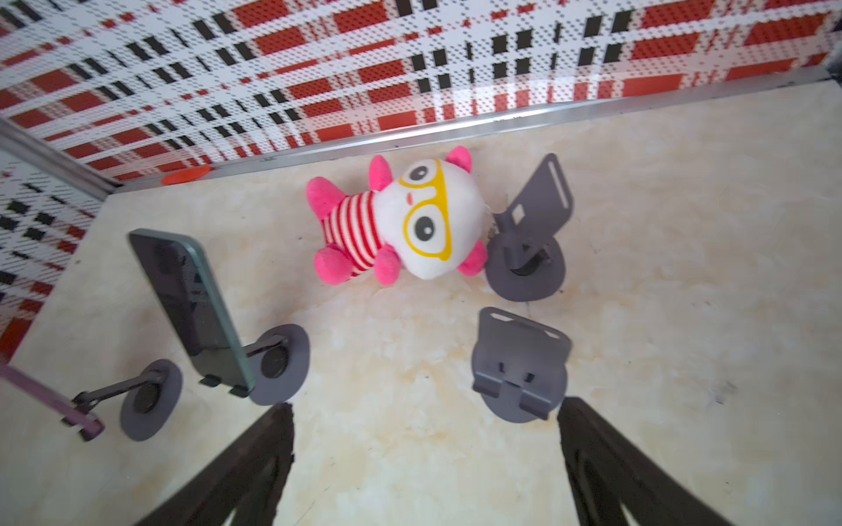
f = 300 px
Input: Determine the axial distance between the fingertips and the empty phone stand near x=518, y=364.
Output: 3.7 inches.
Input: side-to-side offset of the empty phone stand near x=518, y=364 from fingertips
Output: 2.7 inches right.
